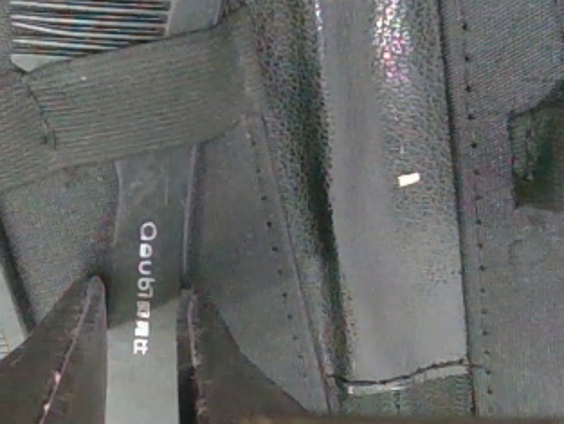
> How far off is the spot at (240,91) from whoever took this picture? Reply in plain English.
0.129 metres.
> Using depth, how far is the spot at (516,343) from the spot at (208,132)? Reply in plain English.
roughly 0.076 metres
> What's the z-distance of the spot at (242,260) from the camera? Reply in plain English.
0.146 metres.
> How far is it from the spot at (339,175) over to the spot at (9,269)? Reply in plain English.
About 0.063 metres apart.
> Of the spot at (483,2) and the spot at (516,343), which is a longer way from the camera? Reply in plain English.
Farther: the spot at (516,343)
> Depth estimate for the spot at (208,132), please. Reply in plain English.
Roughly 0.131 metres.
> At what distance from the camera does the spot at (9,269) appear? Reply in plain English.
It's 0.138 metres away.
